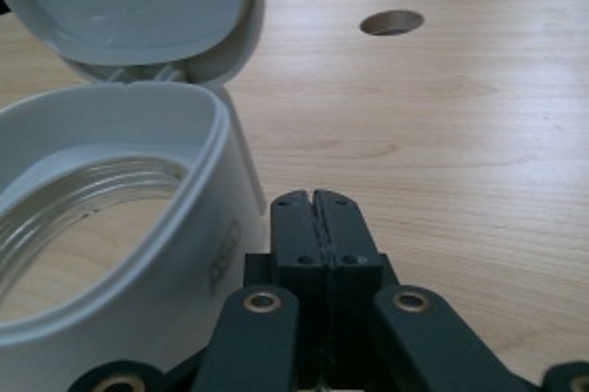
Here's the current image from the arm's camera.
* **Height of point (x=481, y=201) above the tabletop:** 0.0cm.
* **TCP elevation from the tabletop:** 7.1cm.
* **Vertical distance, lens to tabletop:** 15.1cm.
